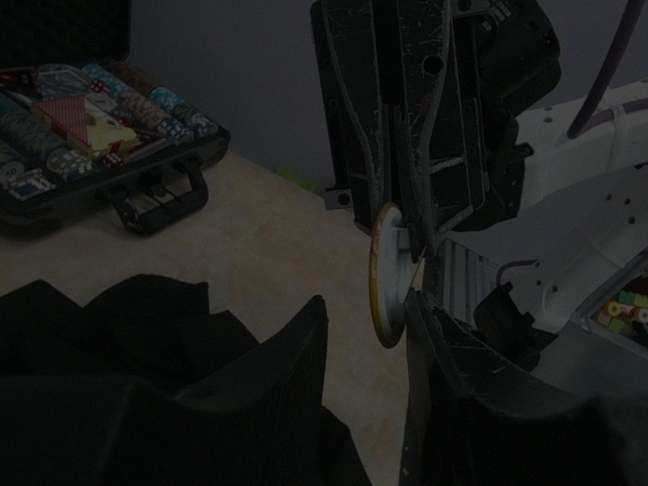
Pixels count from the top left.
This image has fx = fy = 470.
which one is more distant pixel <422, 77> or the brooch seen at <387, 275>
Pixel <422, 77>.
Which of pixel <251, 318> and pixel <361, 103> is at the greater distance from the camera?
Pixel <251, 318>.
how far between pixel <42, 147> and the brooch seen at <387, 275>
51.9 cm.
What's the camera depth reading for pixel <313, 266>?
65.7 cm.
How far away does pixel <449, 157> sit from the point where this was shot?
20.0 cm.
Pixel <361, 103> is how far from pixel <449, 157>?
4.9 cm.
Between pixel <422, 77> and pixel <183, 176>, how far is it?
52.2 cm.
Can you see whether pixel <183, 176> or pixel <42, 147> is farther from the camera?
Pixel <183, 176>.
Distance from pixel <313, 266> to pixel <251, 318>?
14.0 cm.
